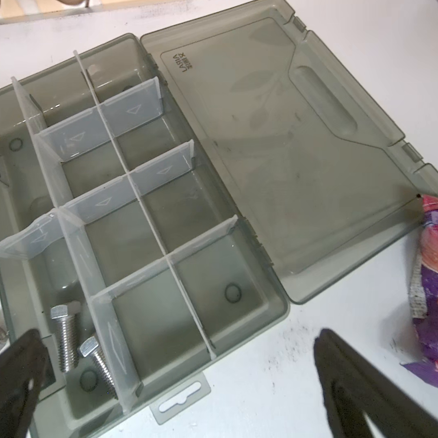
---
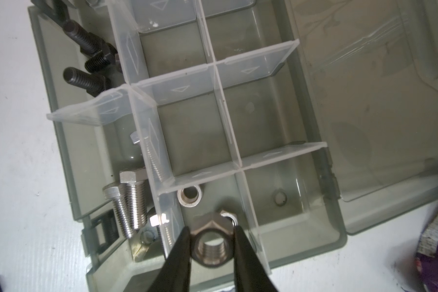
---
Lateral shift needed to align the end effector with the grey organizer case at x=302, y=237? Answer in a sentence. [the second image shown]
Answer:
It comes to 3.1 in right.
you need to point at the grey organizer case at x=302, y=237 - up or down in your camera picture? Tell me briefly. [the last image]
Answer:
Down, toward the grey organizer case at x=302, y=237.
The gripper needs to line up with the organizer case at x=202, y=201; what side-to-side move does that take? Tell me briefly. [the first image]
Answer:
Estimate: 1.0 in right.
